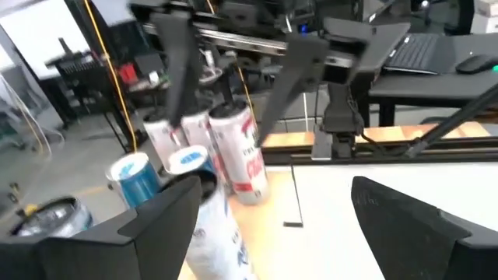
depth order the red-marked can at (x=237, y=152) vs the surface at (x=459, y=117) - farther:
The surface at (x=459, y=117)
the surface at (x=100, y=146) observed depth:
10.0ft
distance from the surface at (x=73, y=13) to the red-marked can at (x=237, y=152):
11.0ft
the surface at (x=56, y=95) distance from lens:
10.8ft
